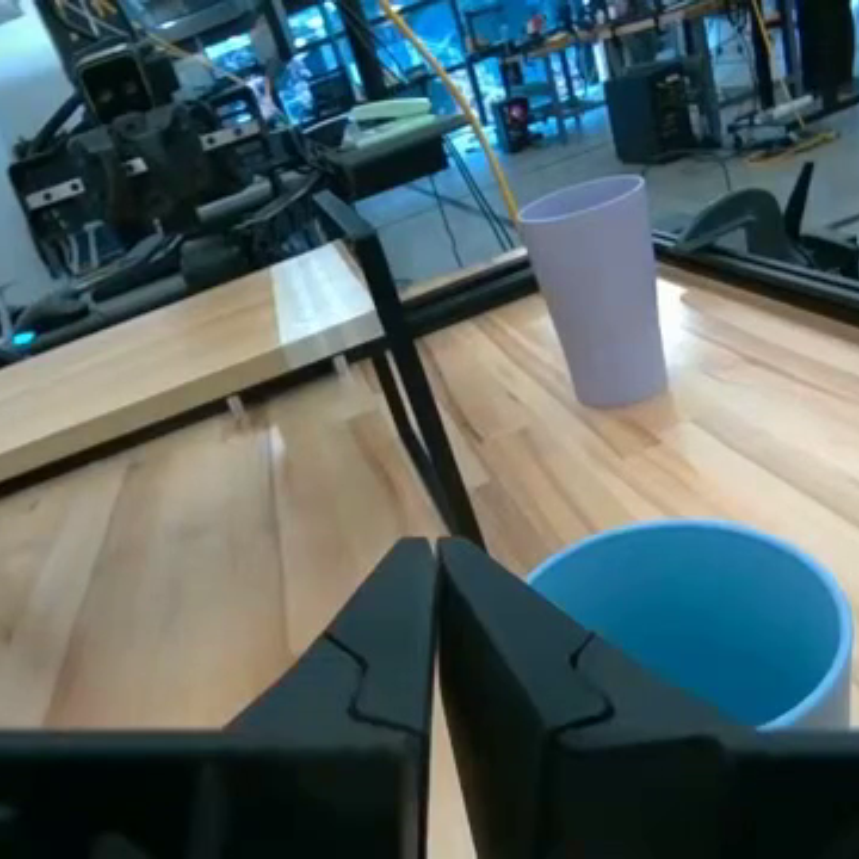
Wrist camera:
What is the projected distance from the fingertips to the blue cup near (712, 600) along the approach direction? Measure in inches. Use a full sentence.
The axial distance from the jaws to the blue cup near (712, 600) is 3.4in.
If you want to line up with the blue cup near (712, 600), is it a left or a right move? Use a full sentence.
The blue cup near (712, 600) is positioned to the gripper's right.
